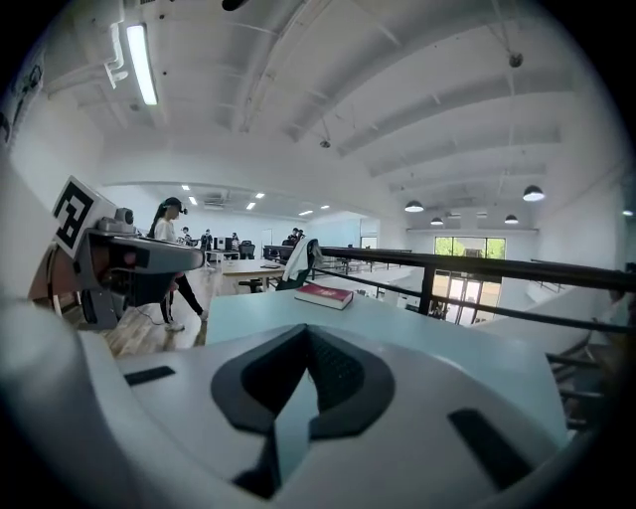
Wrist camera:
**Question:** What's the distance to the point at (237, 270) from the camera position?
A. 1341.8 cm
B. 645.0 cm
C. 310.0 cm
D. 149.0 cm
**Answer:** D

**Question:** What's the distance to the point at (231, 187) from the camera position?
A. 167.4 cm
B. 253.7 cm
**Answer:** B

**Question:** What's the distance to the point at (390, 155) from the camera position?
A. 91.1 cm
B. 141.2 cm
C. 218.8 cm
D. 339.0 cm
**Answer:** D

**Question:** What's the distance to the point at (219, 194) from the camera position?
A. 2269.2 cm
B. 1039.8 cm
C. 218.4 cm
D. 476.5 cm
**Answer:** D

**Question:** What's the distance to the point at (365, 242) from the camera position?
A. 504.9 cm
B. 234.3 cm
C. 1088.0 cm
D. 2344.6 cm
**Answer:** A

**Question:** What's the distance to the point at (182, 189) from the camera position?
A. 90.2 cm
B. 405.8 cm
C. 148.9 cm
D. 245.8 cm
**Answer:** B

